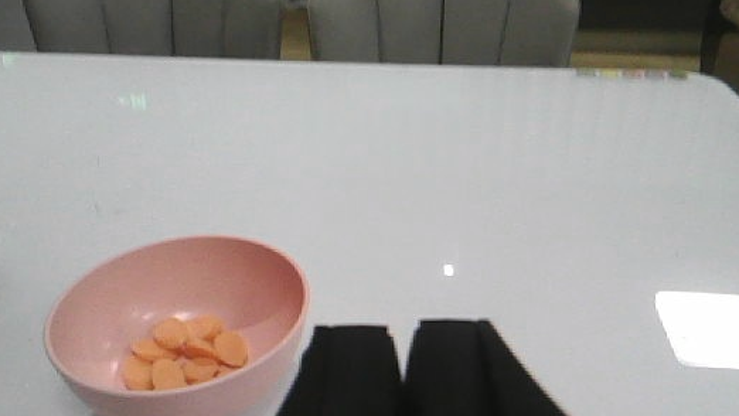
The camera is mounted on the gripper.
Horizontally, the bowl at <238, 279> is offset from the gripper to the left.
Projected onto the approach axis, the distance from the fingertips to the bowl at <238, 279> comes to 28.5 cm.
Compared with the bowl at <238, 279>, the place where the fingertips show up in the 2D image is lower.
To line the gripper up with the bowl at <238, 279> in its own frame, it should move 9.7 cm left and 13.5 cm down.
